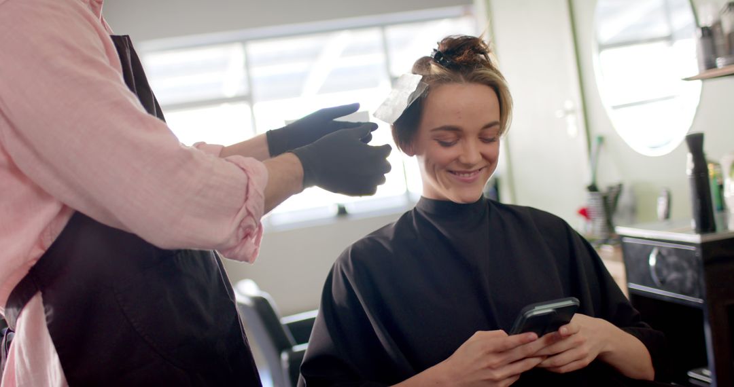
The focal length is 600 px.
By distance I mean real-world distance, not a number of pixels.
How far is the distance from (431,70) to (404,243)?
461mm

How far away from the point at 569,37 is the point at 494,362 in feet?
10.0

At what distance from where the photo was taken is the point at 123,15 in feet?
17.0

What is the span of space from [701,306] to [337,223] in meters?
3.81

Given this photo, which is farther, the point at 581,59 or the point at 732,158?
the point at 581,59

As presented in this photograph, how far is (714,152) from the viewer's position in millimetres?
2625

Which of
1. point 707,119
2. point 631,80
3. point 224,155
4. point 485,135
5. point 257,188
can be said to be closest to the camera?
point 257,188

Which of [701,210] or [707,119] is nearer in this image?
[701,210]

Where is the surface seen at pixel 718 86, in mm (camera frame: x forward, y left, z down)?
(2570, -1497, -456)

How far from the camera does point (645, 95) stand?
3.04m

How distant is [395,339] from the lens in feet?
4.69

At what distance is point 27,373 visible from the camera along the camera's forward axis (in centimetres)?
96

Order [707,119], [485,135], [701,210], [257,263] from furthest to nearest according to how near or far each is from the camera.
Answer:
1. [257,263]
2. [707,119]
3. [701,210]
4. [485,135]

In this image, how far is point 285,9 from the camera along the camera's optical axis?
5.41 m

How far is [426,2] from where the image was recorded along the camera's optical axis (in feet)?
18.7

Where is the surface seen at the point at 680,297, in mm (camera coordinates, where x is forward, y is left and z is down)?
(2152, -1118, 369)

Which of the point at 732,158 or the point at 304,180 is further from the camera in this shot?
the point at 732,158

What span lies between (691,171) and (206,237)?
1.96m

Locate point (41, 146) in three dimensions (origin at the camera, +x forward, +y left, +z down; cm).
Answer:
(81, 44, -6)

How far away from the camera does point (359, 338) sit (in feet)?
4.72

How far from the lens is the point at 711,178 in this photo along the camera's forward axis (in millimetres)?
2355

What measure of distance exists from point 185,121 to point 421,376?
4.84 meters

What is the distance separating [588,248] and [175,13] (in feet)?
15.1
